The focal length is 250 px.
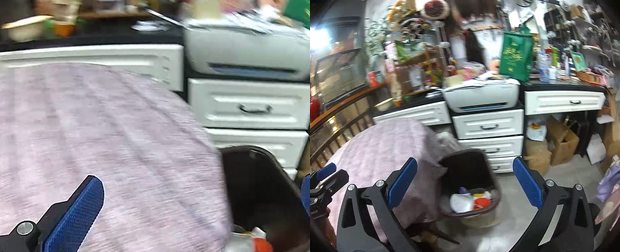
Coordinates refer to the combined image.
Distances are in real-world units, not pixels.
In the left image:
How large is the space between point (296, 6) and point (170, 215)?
806 millimetres

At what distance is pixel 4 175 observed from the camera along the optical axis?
28.3 centimetres

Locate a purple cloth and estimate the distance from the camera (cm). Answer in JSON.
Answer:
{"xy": [60, 138], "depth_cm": 34.9}

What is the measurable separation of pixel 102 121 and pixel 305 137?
734 millimetres

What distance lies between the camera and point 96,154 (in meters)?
0.31

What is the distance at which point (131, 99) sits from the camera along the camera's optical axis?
43.6 cm

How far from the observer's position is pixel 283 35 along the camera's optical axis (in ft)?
1.89

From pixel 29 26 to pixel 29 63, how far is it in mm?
136

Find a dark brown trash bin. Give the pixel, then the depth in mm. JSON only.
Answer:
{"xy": [262, 190], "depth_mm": 555}

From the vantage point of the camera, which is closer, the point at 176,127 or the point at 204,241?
the point at 204,241

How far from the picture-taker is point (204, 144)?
1.044 ft

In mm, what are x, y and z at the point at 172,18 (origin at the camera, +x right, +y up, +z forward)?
(52, 379, 817)

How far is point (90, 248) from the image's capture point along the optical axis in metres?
0.20

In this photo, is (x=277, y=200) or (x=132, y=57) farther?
(x=132, y=57)

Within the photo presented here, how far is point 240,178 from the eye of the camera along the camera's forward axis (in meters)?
0.59

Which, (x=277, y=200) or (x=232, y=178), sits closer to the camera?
(x=277, y=200)

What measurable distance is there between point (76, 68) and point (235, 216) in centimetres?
59.9

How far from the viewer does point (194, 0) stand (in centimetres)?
67.1

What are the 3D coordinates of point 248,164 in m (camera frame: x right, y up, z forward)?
(0.223, -0.096, 0.567)
